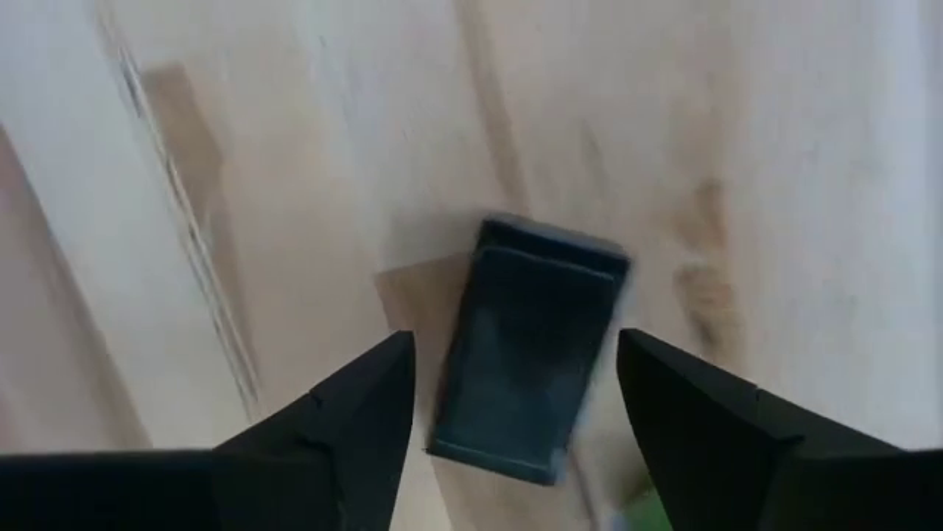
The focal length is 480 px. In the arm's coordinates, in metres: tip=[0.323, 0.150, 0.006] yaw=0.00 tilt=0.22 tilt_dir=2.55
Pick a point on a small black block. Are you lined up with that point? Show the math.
Small black block: at (531, 351)
Where the gripper would land: (527, 346)
Error right in the image ~ 0.001 m
Error up in the image ~ -0.001 m
Image right, in the arm's axes = (cos(yaw), sin(yaw)) = (cos(0.00), sin(0.00)) = (1.000, 0.000)
Image up, in the arm's axes = (-sin(yaw), cos(yaw)) = (0.000, 1.000)
Move = error right * image right + error up * image up = 0.001 * (1.000, 0.000) + (-0.001) * (0.000, 1.000) = (0.001, -0.001) m
New position = tip + move = (0.323, 0.150) + (0.001, -0.001) = (0.324, 0.149) m
Length of the move = sqrt(0.001**2 + (-0.001)**2) = 0.001 m
Lined up (within 0.02 m)? 0.001 < 0.02, so yes
